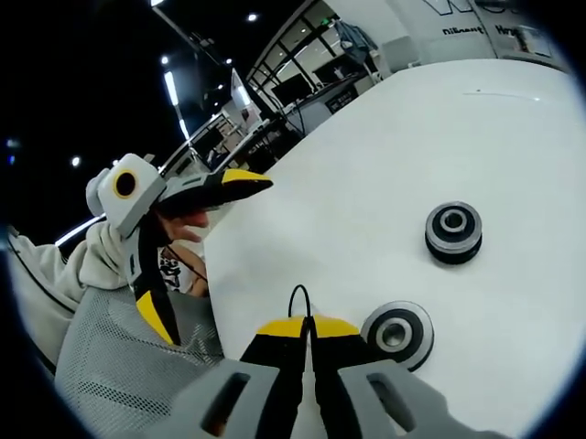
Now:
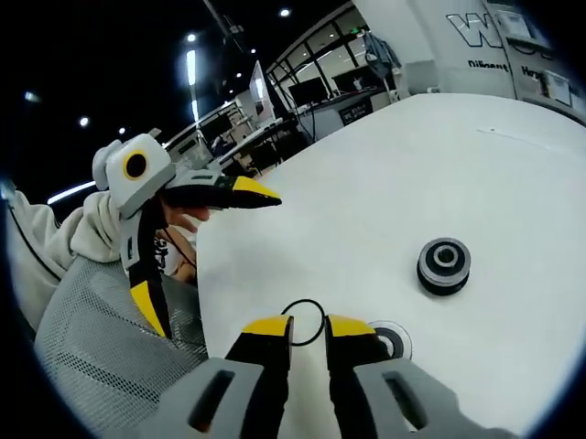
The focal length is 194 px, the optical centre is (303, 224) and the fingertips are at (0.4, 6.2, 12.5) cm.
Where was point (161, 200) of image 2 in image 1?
[157, 214]
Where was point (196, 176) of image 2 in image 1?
[186, 181]
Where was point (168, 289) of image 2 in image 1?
[181, 303]
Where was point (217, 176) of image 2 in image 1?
[206, 176]
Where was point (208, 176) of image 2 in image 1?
[197, 179]
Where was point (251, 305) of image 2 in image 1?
[261, 306]
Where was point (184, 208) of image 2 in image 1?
[181, 217]
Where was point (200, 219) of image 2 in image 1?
[200, 226]
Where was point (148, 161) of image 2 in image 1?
[137, 177]
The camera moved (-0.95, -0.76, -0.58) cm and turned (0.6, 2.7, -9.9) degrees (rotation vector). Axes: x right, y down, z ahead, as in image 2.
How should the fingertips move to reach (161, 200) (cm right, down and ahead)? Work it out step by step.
In image 1: (157, 214)
Lens distortion: too large to triangulate
Depth ≈ 17.6 cm
Right of the camera ≈ -16.1 cm
Down from the camera ≈ -2.7 cm
Offset = (right, down, depth) - fingertips = (-16.1, -2.7, 17.6) - (0.4, 6.2, 12.5) = (-16.5, -8.9, 5.1) cm
Between the fingers? no
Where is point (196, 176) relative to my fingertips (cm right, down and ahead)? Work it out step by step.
In image 1: (186, 181)
Lens distortion: too large to triangulate
Depth ≈ 18.0 cm
Right of the camera ≈ -11.4 cm
Down from the camera ≈ -5.2 cm
Offset = (right, down, depth) - fingertips = (-11.4, -5.2, 18.0) - (0.4, 6.2, 12.5) = (-11.8, -11.4, 5.5) cm
Between the fingers? no
